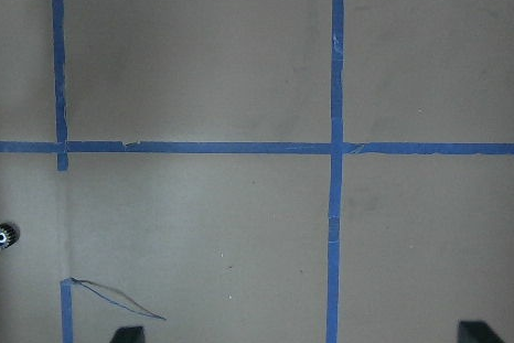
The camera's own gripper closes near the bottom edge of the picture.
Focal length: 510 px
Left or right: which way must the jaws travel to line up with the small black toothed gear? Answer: Left
